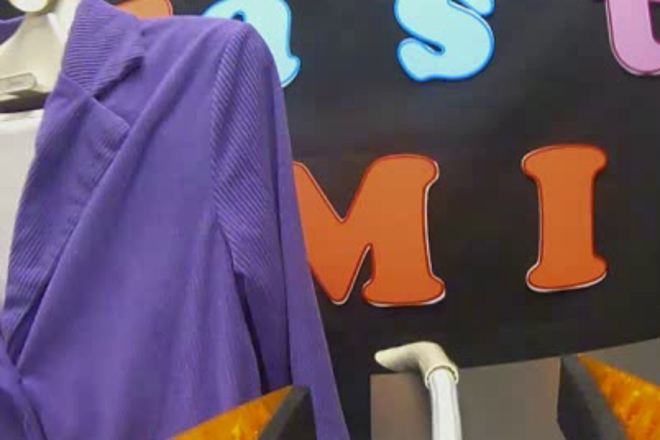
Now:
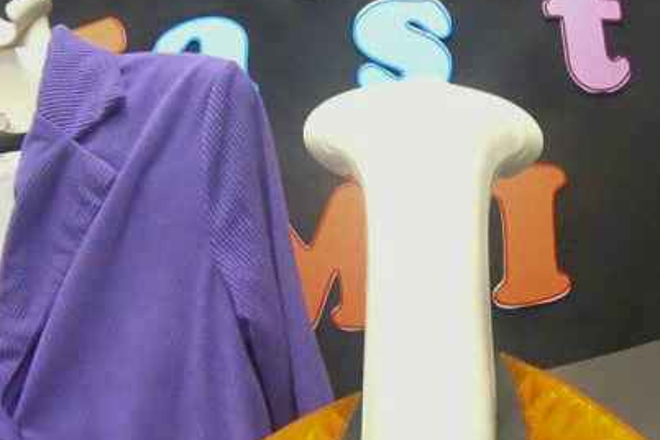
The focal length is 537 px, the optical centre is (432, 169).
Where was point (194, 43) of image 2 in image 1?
[237, 16]
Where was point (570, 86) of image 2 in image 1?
[614, 67]
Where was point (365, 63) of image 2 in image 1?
[406, 38]
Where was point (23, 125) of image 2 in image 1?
[49, 84]
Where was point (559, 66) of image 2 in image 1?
[603, 47]
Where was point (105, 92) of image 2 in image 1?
[125, 53]
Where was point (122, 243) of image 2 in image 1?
[130, 196]
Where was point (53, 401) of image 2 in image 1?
[54, 349]
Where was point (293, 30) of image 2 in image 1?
[335, 5]
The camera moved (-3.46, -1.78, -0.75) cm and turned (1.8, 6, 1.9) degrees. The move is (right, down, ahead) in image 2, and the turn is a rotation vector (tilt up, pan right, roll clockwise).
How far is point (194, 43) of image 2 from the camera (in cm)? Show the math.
Match in image 1: (237, 16)
Lens distortion: too large to triangulate
Depth by eye ≈ 99.3 cm
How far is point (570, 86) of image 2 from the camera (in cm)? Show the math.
Match in image 1: (614, 67)
Lens distortion: too large to triangulate
Depth by eye ≈ 110.3 cm
